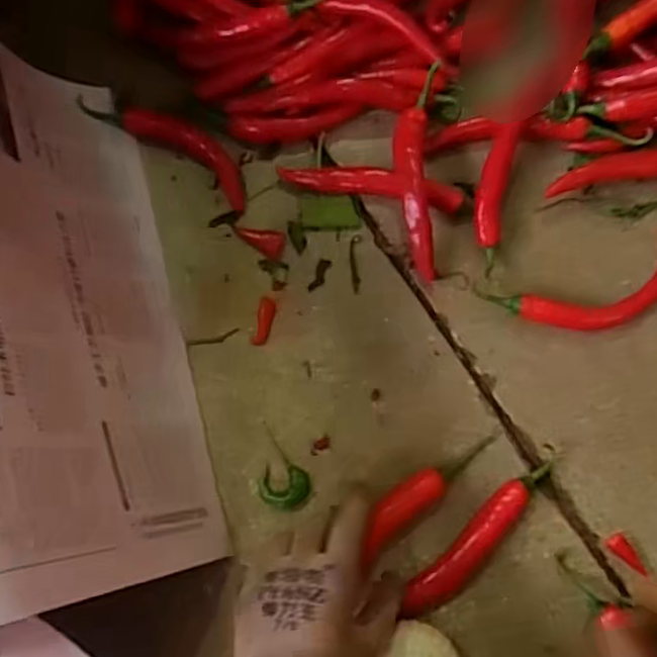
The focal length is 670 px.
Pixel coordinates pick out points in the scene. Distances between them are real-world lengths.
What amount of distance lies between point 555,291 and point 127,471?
12.97 inches

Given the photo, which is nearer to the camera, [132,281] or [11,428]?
[11,428]

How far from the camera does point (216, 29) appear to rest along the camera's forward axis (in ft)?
1.747

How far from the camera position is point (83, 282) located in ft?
1.476

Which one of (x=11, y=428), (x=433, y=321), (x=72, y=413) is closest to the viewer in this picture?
(x=11, y=428)

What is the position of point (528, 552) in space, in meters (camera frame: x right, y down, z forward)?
(0.138, 0.154, 0.463)

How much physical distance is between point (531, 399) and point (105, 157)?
368 mm

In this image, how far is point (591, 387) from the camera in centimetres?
48.7

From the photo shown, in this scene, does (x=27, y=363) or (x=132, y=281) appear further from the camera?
(x=132, y=281)

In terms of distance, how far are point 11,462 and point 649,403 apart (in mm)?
415

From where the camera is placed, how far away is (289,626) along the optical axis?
1.205 feet

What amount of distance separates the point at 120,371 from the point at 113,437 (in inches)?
2.08

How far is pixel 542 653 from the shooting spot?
0.446 meters

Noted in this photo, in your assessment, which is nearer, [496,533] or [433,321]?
[496,533]

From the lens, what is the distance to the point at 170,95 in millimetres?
539

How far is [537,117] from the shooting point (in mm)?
503

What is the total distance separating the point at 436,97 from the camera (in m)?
0.525

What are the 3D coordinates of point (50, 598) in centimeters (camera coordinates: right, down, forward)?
(-13.3, 12.9, 32.0)

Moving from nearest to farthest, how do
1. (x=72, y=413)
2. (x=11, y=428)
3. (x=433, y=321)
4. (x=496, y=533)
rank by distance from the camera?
(x=11, y=428), (x=72, y=413), (x=496, y=533), (x=433, y=321)

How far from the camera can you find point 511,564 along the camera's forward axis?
46.1 cm

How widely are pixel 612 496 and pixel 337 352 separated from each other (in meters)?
0.218

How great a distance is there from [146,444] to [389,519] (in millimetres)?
169

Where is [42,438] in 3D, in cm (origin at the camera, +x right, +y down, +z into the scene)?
(-15.2, 5.8, 35.7)
